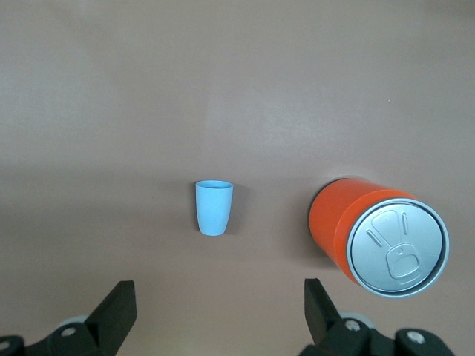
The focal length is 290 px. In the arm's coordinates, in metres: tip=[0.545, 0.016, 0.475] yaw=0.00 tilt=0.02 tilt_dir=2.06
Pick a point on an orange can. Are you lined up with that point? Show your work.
Orange can: pixel (387, 239)
Spot straight below the gripper: (234, 184)
Offset right in the image ≈ 0.242 m
Offset up in the image ≈ -0.066 m
Image right, in the arm's axes = (cos(yaw), sin(yaw)) = (cos(0.00), sin(0.00)) = (1.000, 0.000)
Image up, in the arm's axes = (-sin(yaw), cos(yaw)) = (0.000, 1.000)
Move = offset right · image right + offset up · image up = 0.242 · (1.000, 0.000) + (-0.066) · (0.000, 1.000) = (0.242, -0.066) m
Goal = tip + move = (0.545, 0.016) + (0.242, -0.066) = (0.787, -0.050) m
Distance to move = √(0.242² + (-0.066)²) = 0.251 m
Lined up (within 0.02 m)? 0.251 ≥ 0.02, so no
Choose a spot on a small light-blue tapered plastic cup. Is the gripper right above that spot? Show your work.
Small light-blue tapered plastic cup: pixel (213, 193)
Spot straight below the gripper: (234, 184)
Offset right in the image ≈ -0.041 m
Offset up in the image ≈ -0.009 m
Image right, in the arm's axes = (cos(yaw), sin(yaw)) = (cos(0.00), sin(0.00)) = (1.000, 0.000)
Image up, in the arm's axes = (-sin(yaw), cos(yaw)) = (0.000, 1.000)
Move = offset right · image right + offset up · image up = -0.041 · (1.000, 0.000) + (-0.009) · (0.000, 1.000) = (-0.041, -0.009) m
Goal = tip + move = (0.545, 0.016) + (-0.041, -0.009) = (0.504, 0.007) m
Distance to move = √((-0.041)² + (-0.009)²) = 0.042 m
Lined up (within 0.02 m)? 0.042 ≥ 0.02, so no
